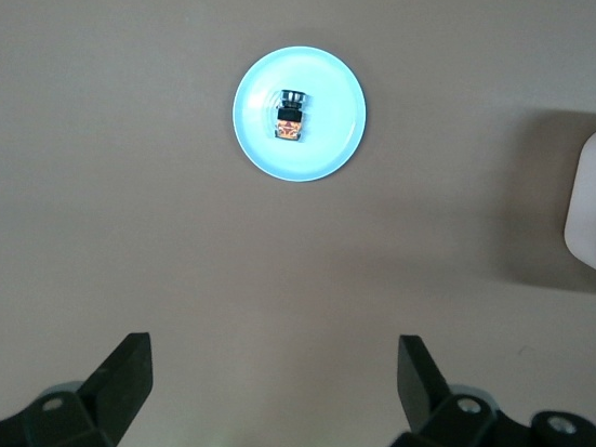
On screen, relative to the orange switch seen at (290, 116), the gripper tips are lower.
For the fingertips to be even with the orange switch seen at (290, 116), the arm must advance 42.4 centimetres.
